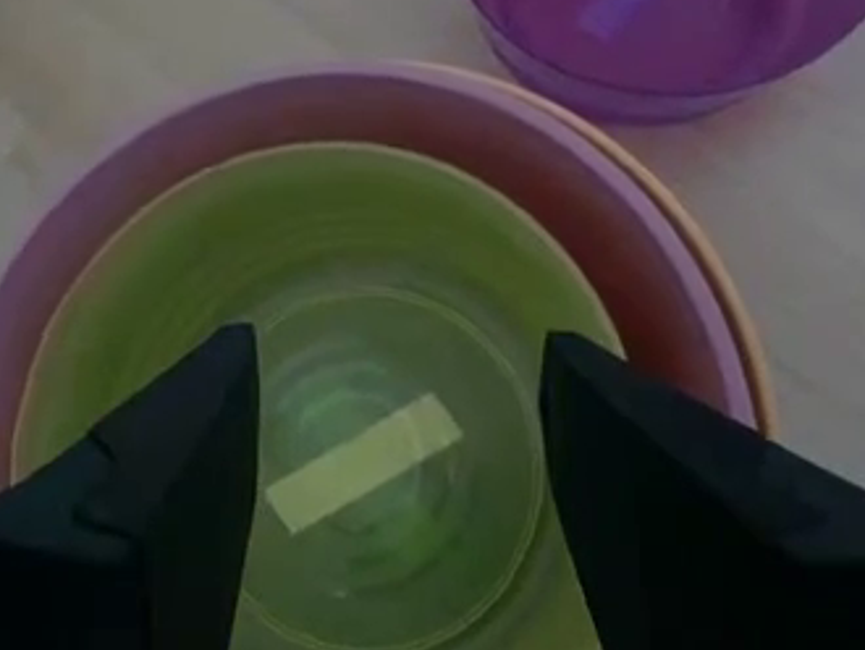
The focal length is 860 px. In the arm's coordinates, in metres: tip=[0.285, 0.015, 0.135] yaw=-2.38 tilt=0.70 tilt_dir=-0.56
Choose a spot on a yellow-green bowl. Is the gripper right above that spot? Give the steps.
Yellow-green bowl: pixel (331, 378)
Where the gripper would land: (432, 423)
Offset right in the image ≈ -0.022 m
Offset up in the image ≈ 0.010 m
Image right, in the arm's axes = (cos(yaw), sin(yaw)) = (cos(-2.38), sin(-2.38)) = (-0.724, -0.690)
Image up, in the arm's axes = (-sin(yaw), cos(yaw)) = (0.690, -0.724)
Move = offset right × image right + offset up × image up = -0.022 × (-0.724, -0.690) + 0.010 × (0.690, -0.724) = (0.023, 0.008) m
Target = tip + move = (0.285, 0.015) + (0.023, 0.008) = (0.308, 0.023) m
Distance to move = √(0.023² + 0.008²) = 0.024 m
Lined up (within 0.02 m)? 0.024 ≥ 0.02, so no
